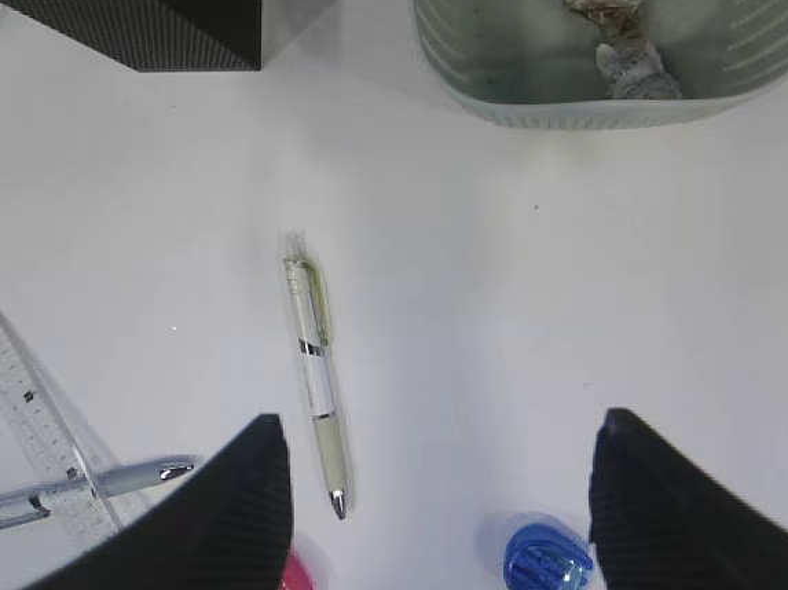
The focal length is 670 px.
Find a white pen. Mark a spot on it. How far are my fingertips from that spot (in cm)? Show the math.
Where the fingertips would meet: at (436, 429), depth ≈ 12.1 cm
White pen: at (304, 281), depth ≈ 35.1 cm
Forward = object depth - fingertip depth = 35.1 - 12.1 = 23.0 cm
Right of the fingertips ≈ -7.1 cm
Down from the fingertips ≈ -2.9 cm
Distance = √(forward² + right² + down²) = √(23.0² + (-7.1)² + (-2.9)²) = 24.2 cm
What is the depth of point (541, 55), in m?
0.34
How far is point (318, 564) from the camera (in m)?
0.36
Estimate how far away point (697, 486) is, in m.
0.09
